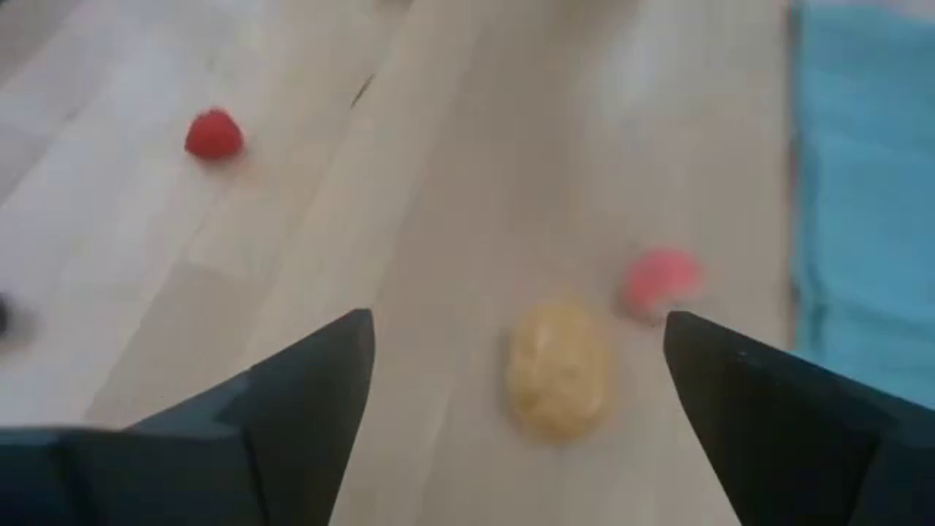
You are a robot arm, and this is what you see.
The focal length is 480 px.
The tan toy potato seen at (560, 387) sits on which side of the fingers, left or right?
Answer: right
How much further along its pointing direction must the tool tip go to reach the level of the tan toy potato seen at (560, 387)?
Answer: I'd say 5.3 centimeters.
